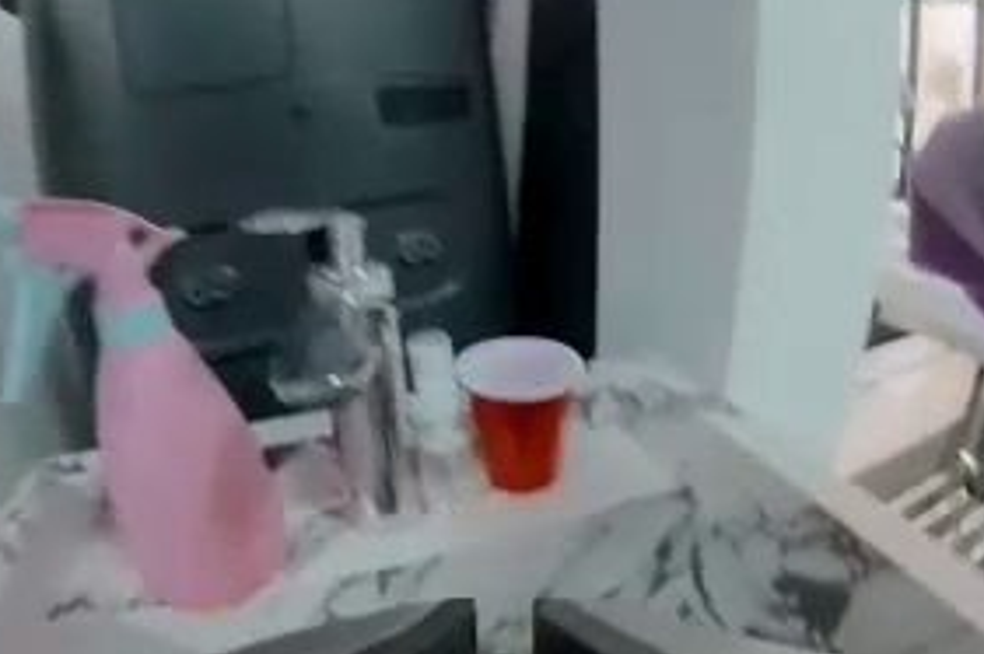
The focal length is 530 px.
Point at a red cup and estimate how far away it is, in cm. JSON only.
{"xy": [520, 410], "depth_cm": 28.9}
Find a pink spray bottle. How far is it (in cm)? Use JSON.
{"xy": [176, 470], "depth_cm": 21.0}
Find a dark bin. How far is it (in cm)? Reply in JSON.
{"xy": [264, 29], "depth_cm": 43.5}
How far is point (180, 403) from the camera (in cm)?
20.9
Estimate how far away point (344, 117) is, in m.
0.50
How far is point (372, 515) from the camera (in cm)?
28.7
